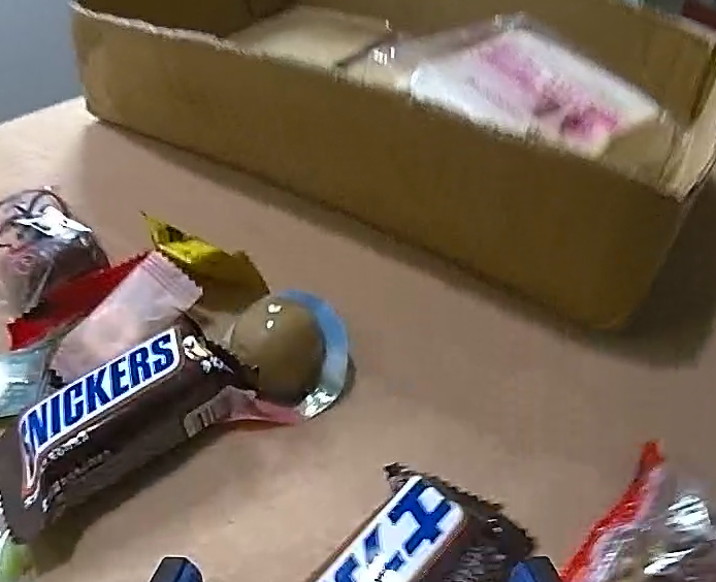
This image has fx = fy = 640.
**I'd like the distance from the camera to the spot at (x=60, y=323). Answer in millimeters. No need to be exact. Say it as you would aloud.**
one hundred seventy-six millimetres

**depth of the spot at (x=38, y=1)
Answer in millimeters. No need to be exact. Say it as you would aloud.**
five hundred seventy-four millimetres

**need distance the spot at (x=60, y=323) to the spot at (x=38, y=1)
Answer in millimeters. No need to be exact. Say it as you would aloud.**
five hundred seventy-six millimetres

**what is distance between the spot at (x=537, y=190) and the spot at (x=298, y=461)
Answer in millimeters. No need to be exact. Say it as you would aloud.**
one hundred millimetres

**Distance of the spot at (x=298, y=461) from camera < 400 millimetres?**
yes

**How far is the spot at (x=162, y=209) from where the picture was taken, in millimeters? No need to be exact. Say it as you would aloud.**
two hundred thirty-five millimetres

